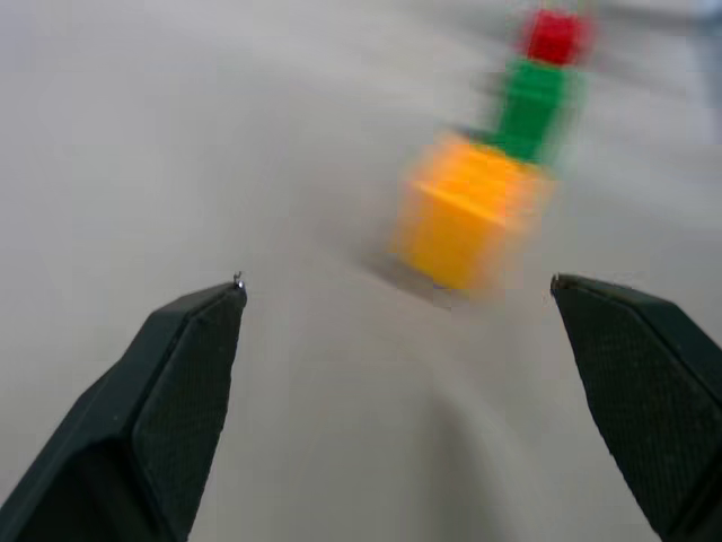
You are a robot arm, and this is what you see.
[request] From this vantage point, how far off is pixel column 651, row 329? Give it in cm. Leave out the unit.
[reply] 6.9
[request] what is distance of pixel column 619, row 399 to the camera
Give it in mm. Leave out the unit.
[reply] 76
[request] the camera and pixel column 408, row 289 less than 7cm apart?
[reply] Nope
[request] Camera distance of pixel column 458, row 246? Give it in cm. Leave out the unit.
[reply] 14.9
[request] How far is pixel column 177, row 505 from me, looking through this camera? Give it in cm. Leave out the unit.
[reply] 6.5
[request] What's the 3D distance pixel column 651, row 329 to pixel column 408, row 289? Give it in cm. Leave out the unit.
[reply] 9.7
